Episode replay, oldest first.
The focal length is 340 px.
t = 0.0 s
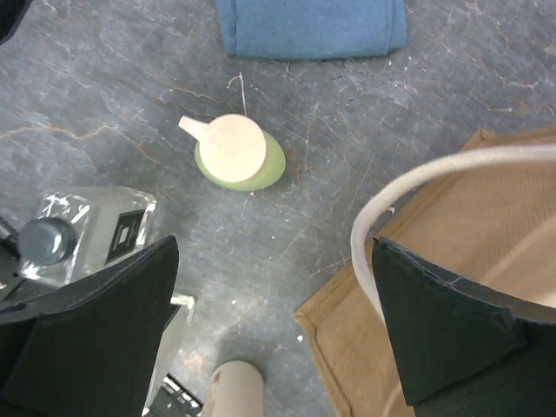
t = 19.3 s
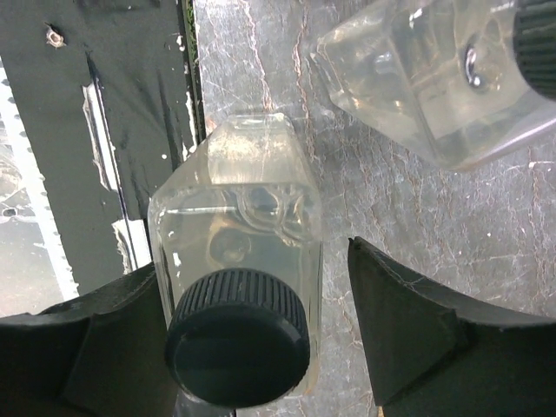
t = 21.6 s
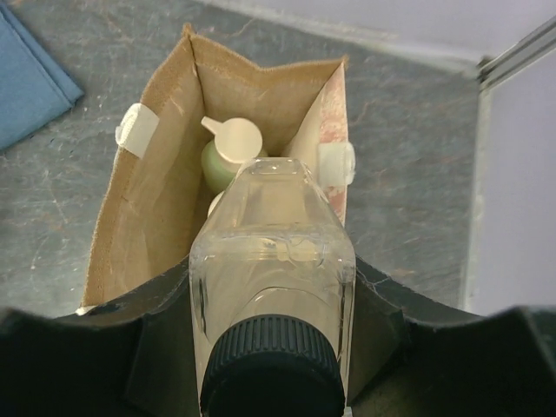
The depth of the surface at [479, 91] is 0.612 meters.
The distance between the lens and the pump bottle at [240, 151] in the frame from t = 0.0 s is 0.237 meters.
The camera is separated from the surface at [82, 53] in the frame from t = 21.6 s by 0.511 meters.
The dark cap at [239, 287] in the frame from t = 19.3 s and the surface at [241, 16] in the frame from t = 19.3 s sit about 0.188 meters from each other.
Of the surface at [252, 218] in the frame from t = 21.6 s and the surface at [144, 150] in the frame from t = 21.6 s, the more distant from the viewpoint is the surface at [144, 150] in the frame from t = 21.6 s.
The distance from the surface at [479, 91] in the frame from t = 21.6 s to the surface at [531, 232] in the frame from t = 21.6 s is 0.278 meters.
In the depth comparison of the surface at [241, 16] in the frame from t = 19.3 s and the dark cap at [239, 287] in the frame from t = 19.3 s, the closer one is the dark cap at [239, 287] in the frame from t = 19.3 s.
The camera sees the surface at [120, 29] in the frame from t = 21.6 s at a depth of 0.525 meters.
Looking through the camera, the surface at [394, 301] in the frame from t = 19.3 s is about 0.093 meters away.
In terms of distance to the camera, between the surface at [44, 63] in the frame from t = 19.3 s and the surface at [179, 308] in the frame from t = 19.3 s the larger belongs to the surface at [44, 63] in the frame from t = 19.3 s.
